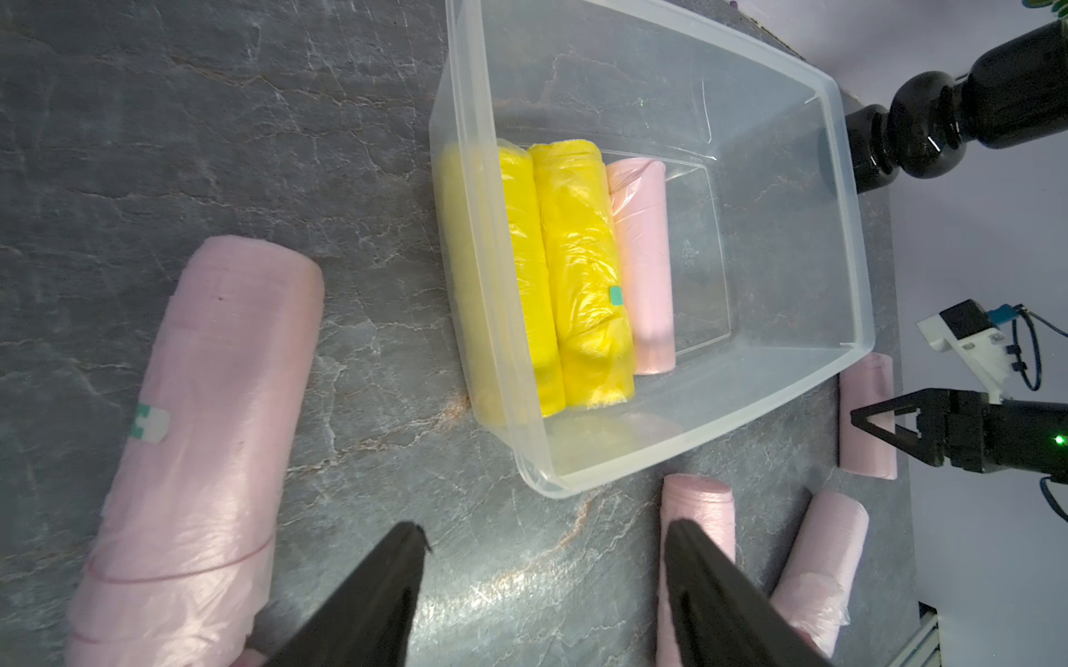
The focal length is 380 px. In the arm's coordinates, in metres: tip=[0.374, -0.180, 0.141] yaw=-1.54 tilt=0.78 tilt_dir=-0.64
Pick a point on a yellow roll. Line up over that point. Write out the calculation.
Yellow roll: pixel (595, 339)
Where the gripper would land: (414, 454)
Gap right in the image ≈ 0.084 m
Gap up in the image ≈ 0.057 m
Image right, in the arm's axes = (cos(yaw), sin(yaw)) = (cos(-1.54), sin(-1.54)) = (0.031, -1.000)
Image up, in the arm's axes = (-sin(yaw), cos(yaw)) = (1.000, 0.031)
Move = gap right × image right + gap up × image up = 0.084 × (0.031, -1.000) + 0.057 × (1.000, 0.031) = (0.060, -0.082) m
Target = tip + move = (0.374, -0.180) + (0.060, -0.082) = (0.434, -0.262) m
Length of the move = √(0.060² + (-0.082)²) = 0.102 m
Lined up to begin with (within 0.02 m)? 0.102 ≥ 0.02, so no
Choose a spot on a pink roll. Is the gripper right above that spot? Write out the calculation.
Pink roll: pixel (168, 601)
Where the gripper would land: (414, 454)
Gap right in the image ≈ -0.085 m
Gap up in the image ≈ -0.025 m
Image right, in the arm's axes = (cos(yaw), sin(yaw)) = (cos(-1.54), sin(-1.54)) = (0.031, -1.000)
Image up, in the arm's axes = (-sin(yaw), cos(yaw)) = (1.000, 0.031)
Move = gap right × image right + gap up × image up = -0.085 × (0.031, -1.000) + (-0.025) × (1.000, 0.031) = (-0.028, 0.084) m
Target = tip + move = (0.374, -0.180) + (-0.028, 0.084) = (0.346, -0.096) m
Length of the move = √((-0.028)² + 0.084²) = 0.089 m
Lined up (within 0.02 m)? 0.089 ≥ 0.02, so no
